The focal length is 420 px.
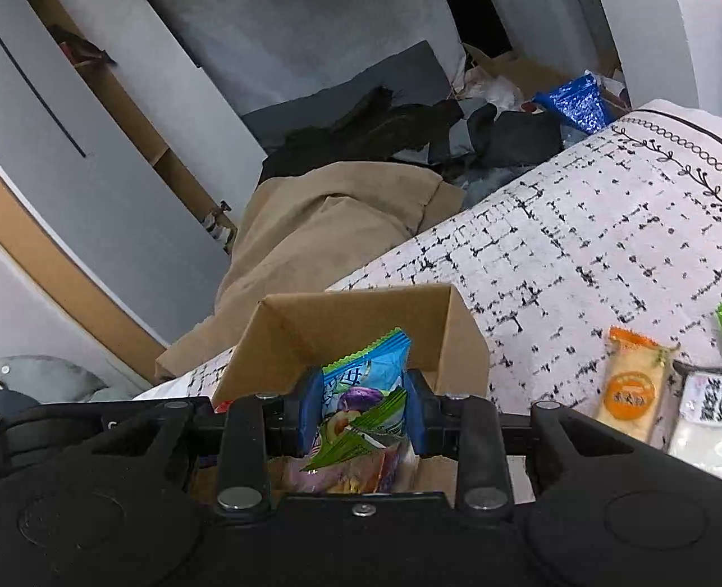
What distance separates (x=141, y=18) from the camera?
118.3 centimetres

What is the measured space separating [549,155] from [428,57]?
2.729 ft

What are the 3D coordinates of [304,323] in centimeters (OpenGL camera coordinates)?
(-4.2, -2.3, -30.9)

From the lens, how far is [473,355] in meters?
0.241

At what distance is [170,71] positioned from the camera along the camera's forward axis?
134.8 cm

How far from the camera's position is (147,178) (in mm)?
1233

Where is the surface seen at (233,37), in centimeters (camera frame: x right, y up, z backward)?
(-52.4, 103.8, -142.2)

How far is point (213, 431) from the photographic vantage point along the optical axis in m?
0.087

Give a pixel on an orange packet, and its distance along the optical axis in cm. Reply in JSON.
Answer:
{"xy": [633, 389], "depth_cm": 19.1}

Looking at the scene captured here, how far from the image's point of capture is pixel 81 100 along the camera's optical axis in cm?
101.3

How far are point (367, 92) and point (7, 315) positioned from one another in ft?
5.036

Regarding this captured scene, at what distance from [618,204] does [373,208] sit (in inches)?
19.21

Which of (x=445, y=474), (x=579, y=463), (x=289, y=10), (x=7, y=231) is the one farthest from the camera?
(x=289, y=10)

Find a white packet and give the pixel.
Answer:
(717,423)

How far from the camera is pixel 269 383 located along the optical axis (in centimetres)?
30.2

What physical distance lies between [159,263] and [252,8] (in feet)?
3.611

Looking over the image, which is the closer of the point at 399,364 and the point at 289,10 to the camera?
the point at 399,364

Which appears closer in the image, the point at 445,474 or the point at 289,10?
the point at 445,474

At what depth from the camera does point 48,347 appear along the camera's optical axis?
0.807m
